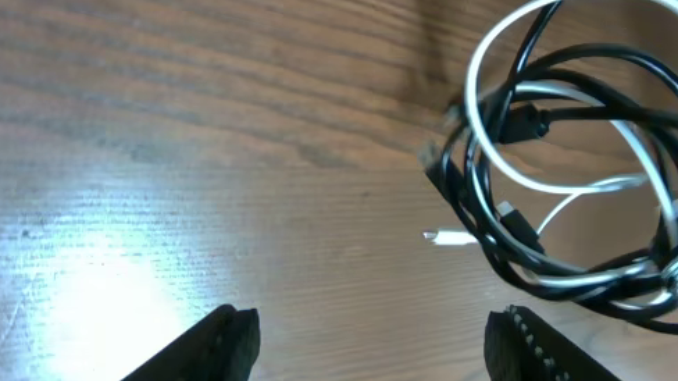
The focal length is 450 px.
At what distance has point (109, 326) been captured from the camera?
0.234m

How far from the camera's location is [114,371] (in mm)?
245

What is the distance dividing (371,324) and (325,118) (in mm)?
155

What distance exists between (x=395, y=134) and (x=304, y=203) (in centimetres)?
6.7

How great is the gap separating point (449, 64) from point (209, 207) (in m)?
0.160

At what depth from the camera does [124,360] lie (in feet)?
0.803

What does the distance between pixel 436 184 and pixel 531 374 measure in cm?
21.9

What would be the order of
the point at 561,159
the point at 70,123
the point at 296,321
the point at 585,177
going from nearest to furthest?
the point at 70,123 < the point at 296,321 < the point at 561,159 < the point at 585,177

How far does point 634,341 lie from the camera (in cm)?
54.9

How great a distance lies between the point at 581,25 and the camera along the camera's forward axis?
0.305 m

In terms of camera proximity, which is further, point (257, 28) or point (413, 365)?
point (413, 365)

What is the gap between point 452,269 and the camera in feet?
1.102

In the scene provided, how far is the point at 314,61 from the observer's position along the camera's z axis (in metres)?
0.229

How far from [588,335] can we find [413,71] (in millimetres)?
396

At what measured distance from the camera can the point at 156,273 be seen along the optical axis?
23.5 centimetres

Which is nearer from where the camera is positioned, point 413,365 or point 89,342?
point 89,342

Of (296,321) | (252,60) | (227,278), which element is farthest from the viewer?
(296,321)

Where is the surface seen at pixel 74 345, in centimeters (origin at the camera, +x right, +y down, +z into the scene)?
(-12.7, 7.5, 23.0)

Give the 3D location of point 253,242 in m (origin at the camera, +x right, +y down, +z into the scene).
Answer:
(-0.046, 0.028, 0.253)

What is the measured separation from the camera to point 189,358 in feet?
0.240

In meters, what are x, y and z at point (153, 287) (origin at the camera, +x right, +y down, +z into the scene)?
(-0.093, 0.048, 0.237)

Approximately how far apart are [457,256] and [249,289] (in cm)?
15.6

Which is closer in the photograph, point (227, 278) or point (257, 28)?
point (257, 28)
